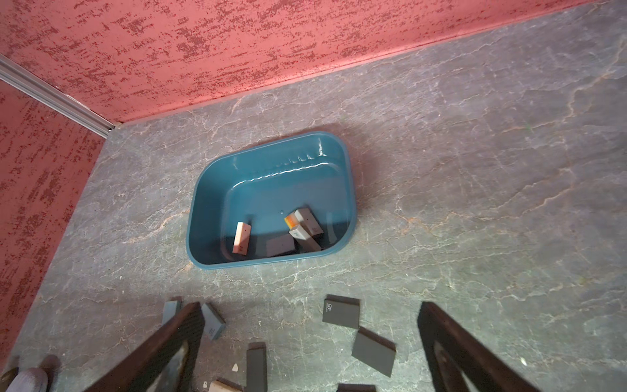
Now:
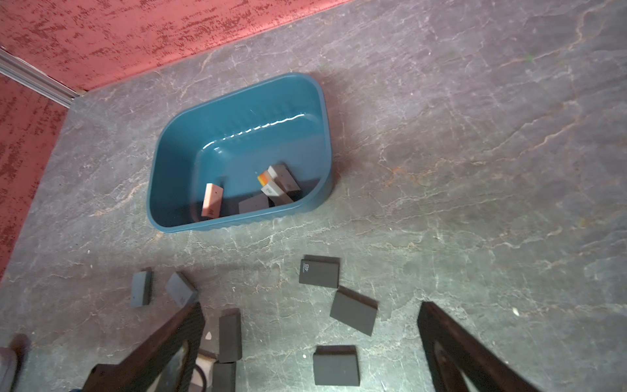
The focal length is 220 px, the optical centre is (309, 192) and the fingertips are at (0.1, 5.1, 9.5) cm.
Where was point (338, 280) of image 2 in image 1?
[358, 320]
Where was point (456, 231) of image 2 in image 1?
[467, 281]
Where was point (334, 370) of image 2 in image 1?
out of view
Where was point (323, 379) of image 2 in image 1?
out of view
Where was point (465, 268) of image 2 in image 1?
[476, 316]
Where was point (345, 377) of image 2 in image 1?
out of view
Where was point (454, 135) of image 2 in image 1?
[463, 191]
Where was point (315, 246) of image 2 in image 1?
[337, 286]
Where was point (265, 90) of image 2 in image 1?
[294, 143]
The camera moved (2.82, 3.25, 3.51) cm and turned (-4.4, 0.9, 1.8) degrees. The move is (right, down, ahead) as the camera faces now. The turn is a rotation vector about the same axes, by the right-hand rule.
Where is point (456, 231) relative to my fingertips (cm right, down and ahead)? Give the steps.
Match in image 1: (467, 281)
Lens distortion: small, but non-square pixels can throw off triangulation
Depth by eye: about 22.8 cm
Right of the camera: about 15.3 cm
Down from the camera: about 3.8 cm
Offset = (right, down, depth) - fingertips = (15.3, 3.8, 22.8) - (0.1, 5.1, 9.5) = (15.2, -1.3, 13.3) cm
Between the fingers? no
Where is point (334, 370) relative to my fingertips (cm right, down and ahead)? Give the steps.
Match in image 1: out of view, so can't triangulate
Depth by eye: about 21.6 cm
Right of the camera: about 2.4 cm
Down from the camera: about 16.4 cm
Offset = (right, down, depth) - fingertips = (2.4, 16.4, 21.6) - (0.1, 5.1, 9.5) = (2.3, 11.3, 12.1) cm
Between the fingers? no
